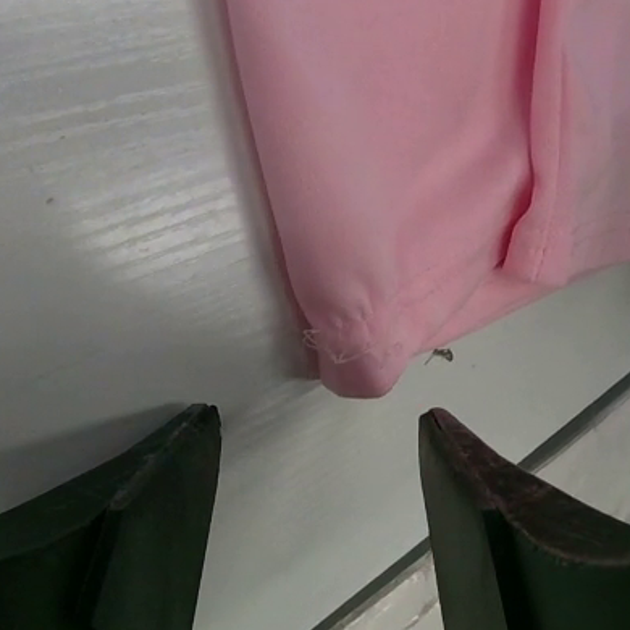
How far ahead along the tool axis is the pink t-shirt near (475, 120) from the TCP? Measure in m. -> About 0.078 metres along the axis.
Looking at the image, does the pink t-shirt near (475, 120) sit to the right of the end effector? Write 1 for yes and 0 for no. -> 1
